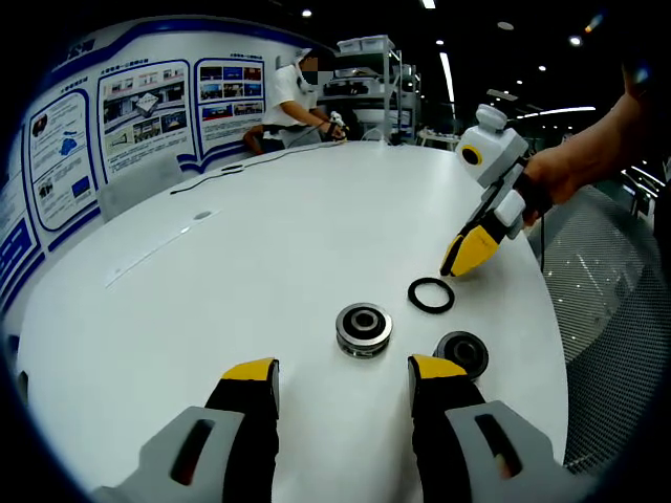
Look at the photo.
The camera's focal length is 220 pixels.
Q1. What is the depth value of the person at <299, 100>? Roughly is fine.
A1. 126cm

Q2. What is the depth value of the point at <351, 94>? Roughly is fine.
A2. 193cm

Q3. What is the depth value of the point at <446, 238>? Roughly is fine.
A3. 29cm

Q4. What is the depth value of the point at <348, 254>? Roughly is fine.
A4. 26cm

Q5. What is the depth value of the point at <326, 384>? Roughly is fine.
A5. 13cm

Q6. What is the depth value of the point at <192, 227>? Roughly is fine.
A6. 35cm

